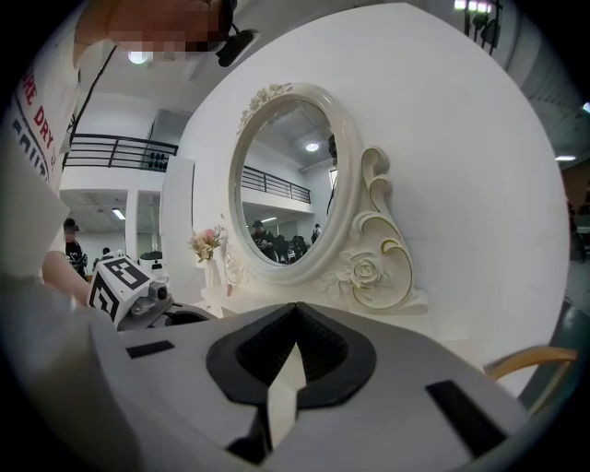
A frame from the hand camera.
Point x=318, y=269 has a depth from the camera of 310 mm.
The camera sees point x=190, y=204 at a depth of 1106 mm.
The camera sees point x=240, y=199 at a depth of 572 mm.
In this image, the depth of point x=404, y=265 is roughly 206 mm.
